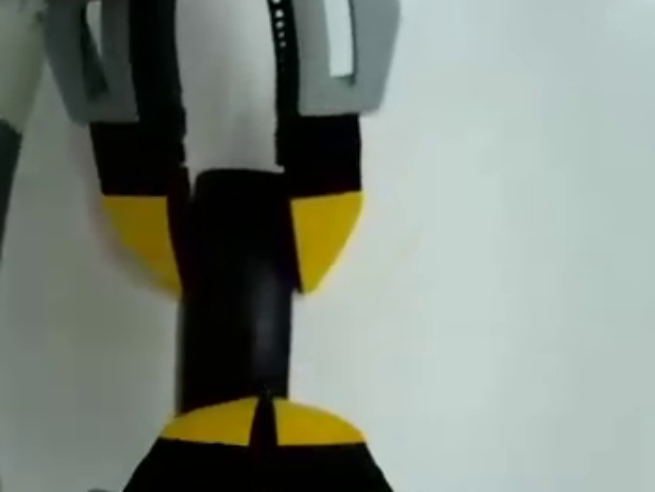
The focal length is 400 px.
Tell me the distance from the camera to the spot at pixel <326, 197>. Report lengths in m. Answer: 0.109 m.
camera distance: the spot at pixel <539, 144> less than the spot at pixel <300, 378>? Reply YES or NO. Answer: NO.
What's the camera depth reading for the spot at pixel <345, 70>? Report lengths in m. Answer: 0.163 m.
